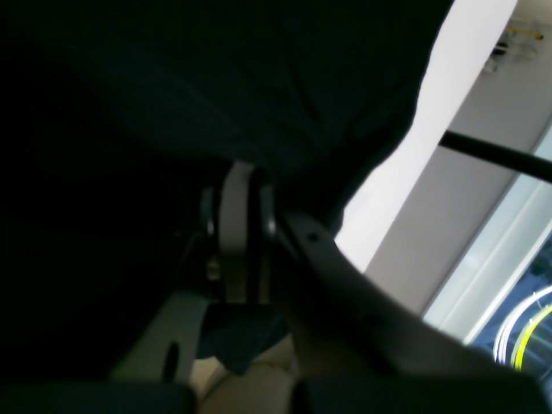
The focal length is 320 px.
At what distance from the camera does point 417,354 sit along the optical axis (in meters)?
0.050

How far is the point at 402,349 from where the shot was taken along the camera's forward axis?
0.168 ft

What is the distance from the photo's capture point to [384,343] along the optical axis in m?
0.052

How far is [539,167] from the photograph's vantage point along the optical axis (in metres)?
0.312
